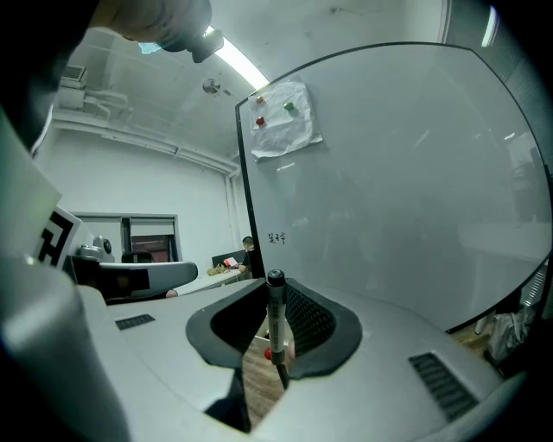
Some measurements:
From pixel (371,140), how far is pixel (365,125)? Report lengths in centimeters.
4.1 centimeters
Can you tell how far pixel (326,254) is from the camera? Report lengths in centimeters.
27.3 centimeters
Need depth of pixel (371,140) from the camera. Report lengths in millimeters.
223 millimeters
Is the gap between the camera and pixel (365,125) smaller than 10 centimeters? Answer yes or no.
no
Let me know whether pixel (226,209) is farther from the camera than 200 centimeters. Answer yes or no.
yes
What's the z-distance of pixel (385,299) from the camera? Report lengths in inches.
8.1 inches
